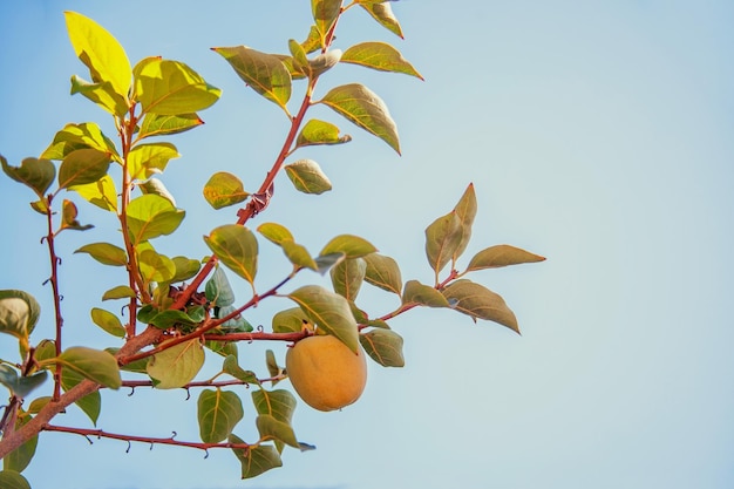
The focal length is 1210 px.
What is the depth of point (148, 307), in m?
1.010
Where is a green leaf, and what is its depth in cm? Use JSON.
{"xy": [100, 53], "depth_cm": 99.7}
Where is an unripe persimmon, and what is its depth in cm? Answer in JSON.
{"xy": [326, 372], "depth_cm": 102.8}
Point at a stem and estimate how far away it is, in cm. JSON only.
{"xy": [142, 439], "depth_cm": 100.0}
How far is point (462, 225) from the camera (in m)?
1.038
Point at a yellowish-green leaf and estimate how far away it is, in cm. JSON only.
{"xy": [171, 88], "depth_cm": 99.8}
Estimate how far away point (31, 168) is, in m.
0.927
